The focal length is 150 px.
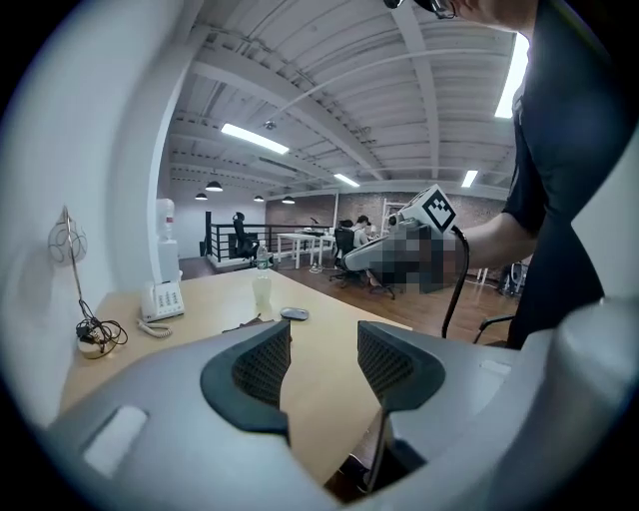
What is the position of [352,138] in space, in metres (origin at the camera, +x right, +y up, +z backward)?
(0.662, 2.302, -2.602)

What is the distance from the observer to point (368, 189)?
4657 millimetres

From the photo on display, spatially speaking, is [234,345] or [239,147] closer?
[234,345]

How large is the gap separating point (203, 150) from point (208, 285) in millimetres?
4520

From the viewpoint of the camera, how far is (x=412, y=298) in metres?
2.291

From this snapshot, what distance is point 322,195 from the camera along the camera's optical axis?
5.054 metres

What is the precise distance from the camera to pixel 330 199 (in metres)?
5.007

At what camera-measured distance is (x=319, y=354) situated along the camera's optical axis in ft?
1.212

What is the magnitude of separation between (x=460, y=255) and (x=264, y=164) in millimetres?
4745

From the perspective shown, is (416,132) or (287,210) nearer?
(416,132)

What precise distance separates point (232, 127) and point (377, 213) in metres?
4.412

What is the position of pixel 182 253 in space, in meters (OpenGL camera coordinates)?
(-4.639, -0.053, -4.024)

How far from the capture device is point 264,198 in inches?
209.48

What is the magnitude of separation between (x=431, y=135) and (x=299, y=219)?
4389mm

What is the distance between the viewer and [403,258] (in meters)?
0.202

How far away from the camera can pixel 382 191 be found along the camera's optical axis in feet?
14.643

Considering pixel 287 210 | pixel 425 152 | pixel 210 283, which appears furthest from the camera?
pixel 287 210

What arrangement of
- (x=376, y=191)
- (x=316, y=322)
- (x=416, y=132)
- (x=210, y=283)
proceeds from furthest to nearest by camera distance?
(x=376, y=191) → (x=416, y=132) → (x=210, y=283) → (x=316, y=322)

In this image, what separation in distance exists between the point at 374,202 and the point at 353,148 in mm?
2305

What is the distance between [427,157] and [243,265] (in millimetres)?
4946

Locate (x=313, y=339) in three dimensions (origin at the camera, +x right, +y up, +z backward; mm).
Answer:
(-23, -275, -428)

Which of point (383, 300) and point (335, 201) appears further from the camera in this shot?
point (335, 201)

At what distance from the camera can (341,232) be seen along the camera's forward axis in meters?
2.762
